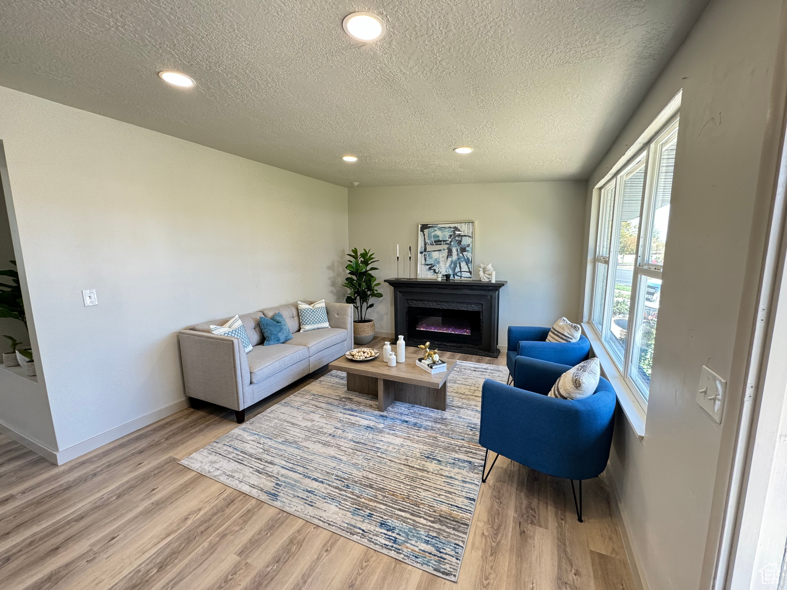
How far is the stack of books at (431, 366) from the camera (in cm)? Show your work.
Edges: (416, 364), (447, 367)
True size ≈ 27.5 cm
Apparent size = √((447 - 416)² + (367 - 364)²) = 31 px
Focal length ≈ 320 px
Depth = focal length · true size / apparent size = 320 · 27.5 / 31 = 283.9 cm
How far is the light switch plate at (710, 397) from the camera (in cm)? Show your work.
Edges: (702, 365), (720, 423)
True size ≈ 17.3 cm
Apparent size = √((720 - 702)² + (423 - 365)²) = 61 px
Depth = focal length · true size / apparent size = 320 · 17.3 / 61 = 90.8 cm
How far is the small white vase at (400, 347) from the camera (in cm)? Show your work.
Edges: (401, 335), (400, 362)
True size ≈ 26.6 cm
Apparent size = √((401 - 400)² + (362 - 335)²) = 27 px
Depth = focal length · true size / apparent size = 320 · 26.6 / 27 = 315.3 cm
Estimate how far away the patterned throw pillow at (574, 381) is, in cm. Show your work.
Edges: (547, 395), (599, 366)
True size ≈ 33.6 cm
Apparent size = √((599 - 547)² + (395 - 366)²) = 60 px
Depth = focal length · true size / apparent size = 320 · 33.6 / 60 = 179.2 cm
